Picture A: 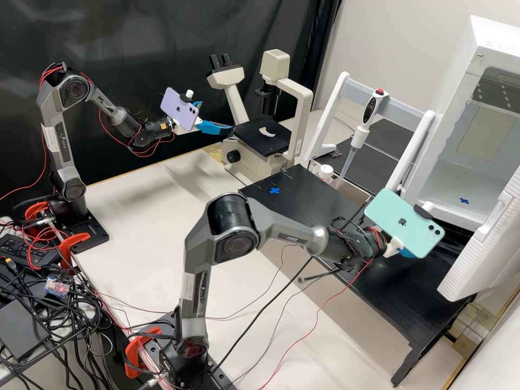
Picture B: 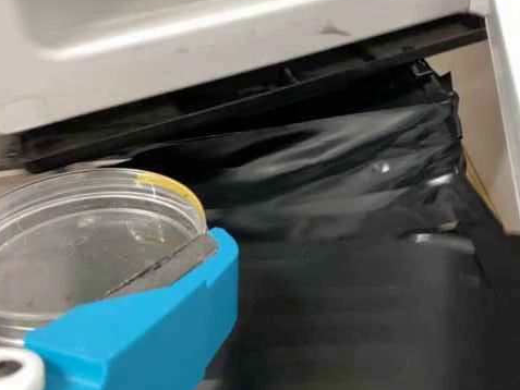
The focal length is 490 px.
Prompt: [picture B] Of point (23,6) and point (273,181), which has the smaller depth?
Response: point (23,6)

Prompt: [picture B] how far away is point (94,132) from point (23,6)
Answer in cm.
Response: 7.1 cm

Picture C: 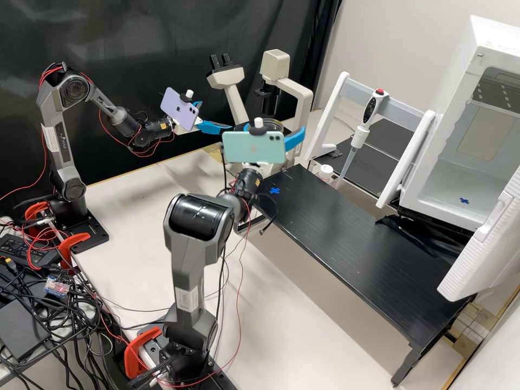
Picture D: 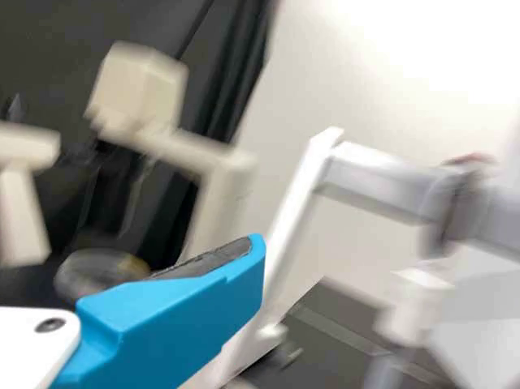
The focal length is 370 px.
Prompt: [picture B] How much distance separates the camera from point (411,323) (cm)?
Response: 21.9 cm

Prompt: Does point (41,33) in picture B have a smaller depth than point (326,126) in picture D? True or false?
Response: true

